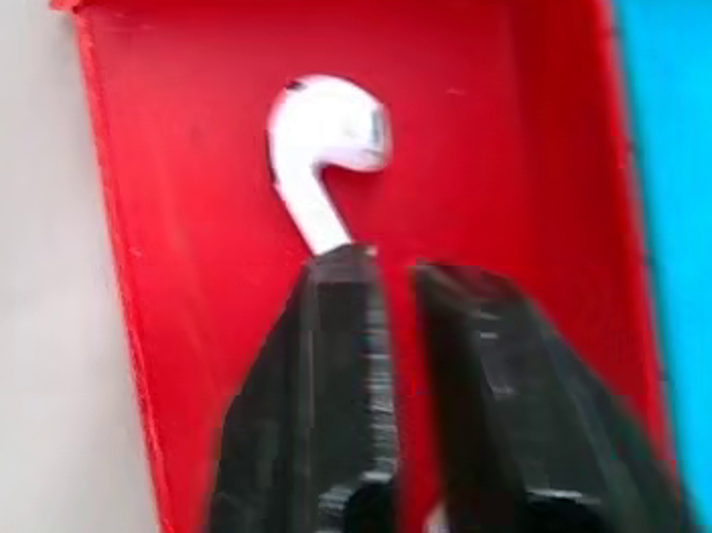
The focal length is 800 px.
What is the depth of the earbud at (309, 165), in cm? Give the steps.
Actual size ≈ 1.8 cm
Edges: (270, 165), (382, 165)
Apparent size = 382 - 270 = 112 px
Distance from the camera = focal length * actual size / apparent size = 800 * 1.8 / 112 = 12.9 cm
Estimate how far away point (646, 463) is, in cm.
6.7
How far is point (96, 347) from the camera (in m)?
0.129
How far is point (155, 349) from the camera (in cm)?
12.8
